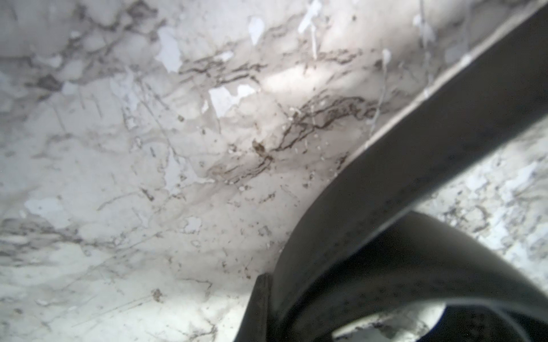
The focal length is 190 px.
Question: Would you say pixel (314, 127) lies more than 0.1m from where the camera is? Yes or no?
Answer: No.

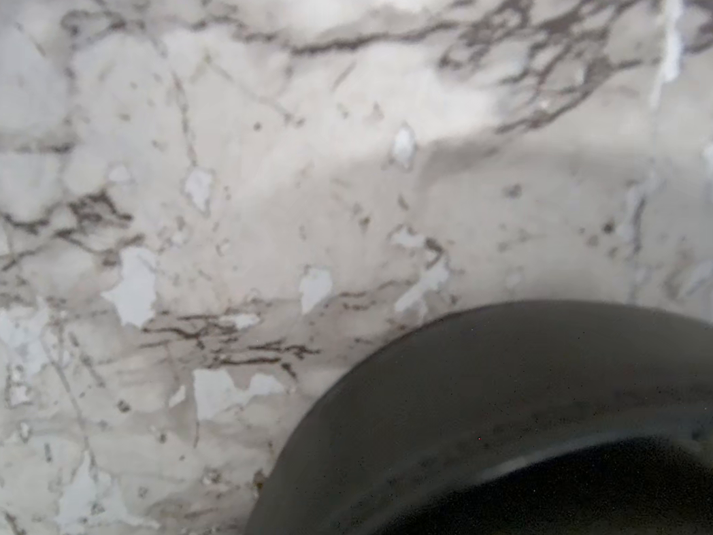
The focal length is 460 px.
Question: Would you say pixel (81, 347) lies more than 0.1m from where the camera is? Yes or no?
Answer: No.

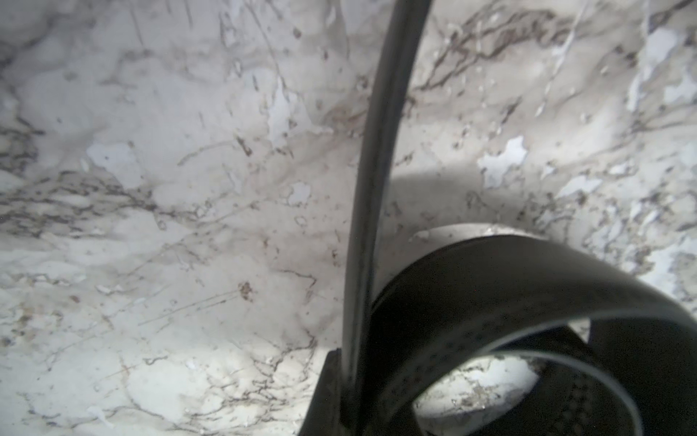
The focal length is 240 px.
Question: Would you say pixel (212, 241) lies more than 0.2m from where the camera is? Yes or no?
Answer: No.

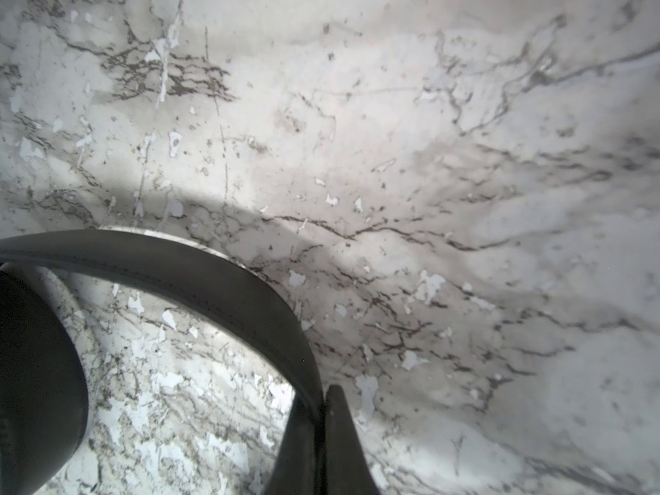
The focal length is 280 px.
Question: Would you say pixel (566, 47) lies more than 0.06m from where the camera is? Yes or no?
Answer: Yes.

